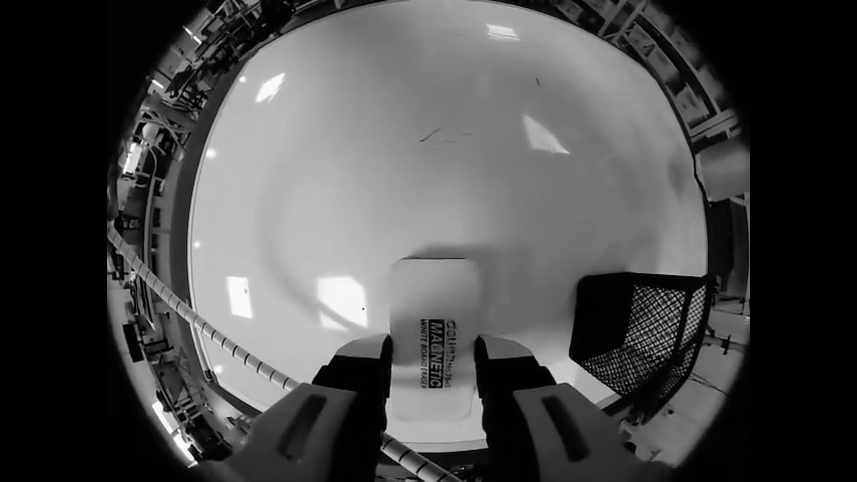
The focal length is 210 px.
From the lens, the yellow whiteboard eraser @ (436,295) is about 106 mm away.
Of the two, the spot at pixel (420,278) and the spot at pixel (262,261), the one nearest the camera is the spot at pixel (420,278).
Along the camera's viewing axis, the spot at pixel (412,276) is 108 mm out.
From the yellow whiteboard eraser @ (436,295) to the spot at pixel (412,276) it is 15 mm.
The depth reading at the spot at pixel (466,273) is 108 mm.
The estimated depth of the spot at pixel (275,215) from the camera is 139 mm.
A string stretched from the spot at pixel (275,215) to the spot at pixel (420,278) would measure 136 mm.
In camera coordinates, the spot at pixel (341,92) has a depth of 143 mm.
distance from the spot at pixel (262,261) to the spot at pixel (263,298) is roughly 33 mm
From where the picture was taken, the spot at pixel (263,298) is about 136 mm away.
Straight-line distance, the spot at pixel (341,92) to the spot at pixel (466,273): 188 mm.
